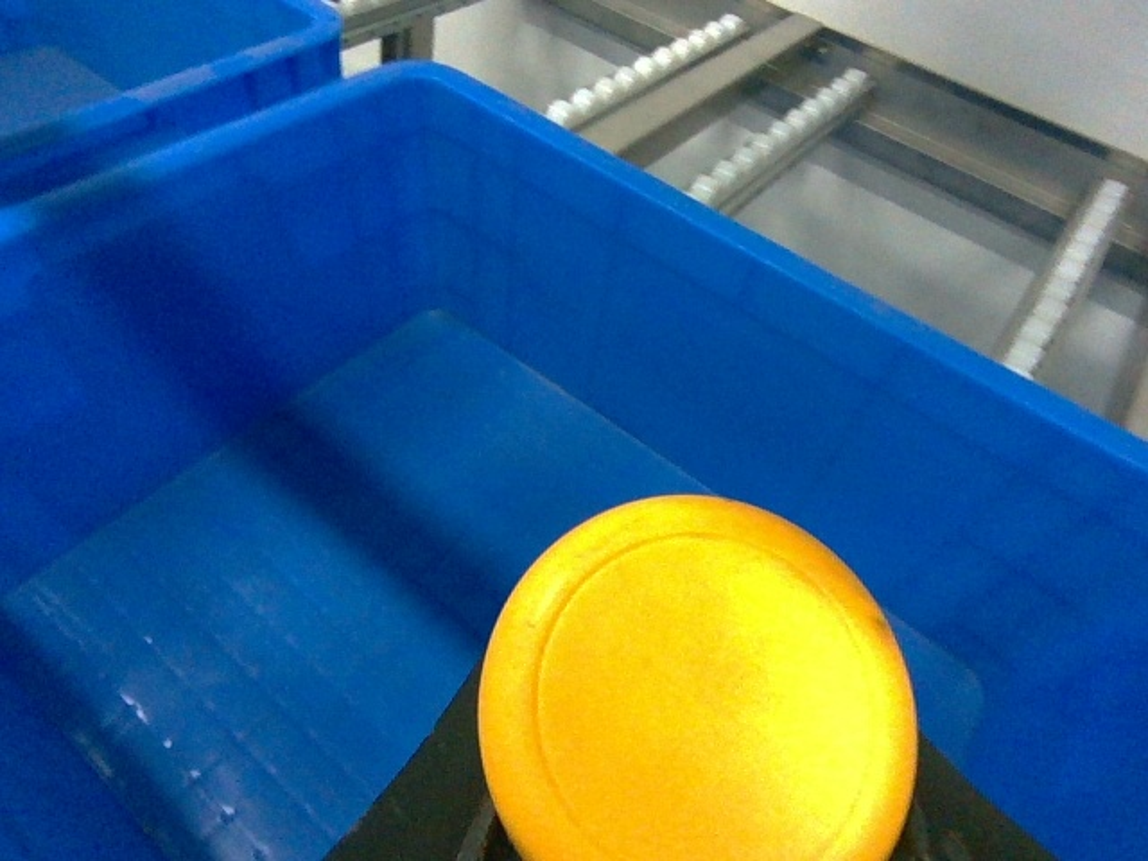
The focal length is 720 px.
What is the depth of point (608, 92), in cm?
73.2
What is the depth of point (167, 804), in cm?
29.8
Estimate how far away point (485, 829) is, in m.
0.06
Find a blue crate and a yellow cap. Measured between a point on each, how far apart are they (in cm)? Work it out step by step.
Blue crate: at (341, 348), depth ≈ 43.0 cm
Yellow cap: at (695, 695), depth ≈ 6.5 cm
Difference in the image plane ≈ 17.8 cm
Depth difference = 43.0 − 6.5 = 36.5 cm
Straight-line distance = √(difference in the image plane² + depth difference²) = √(17.8² + 36.5²) = 40.6 cm
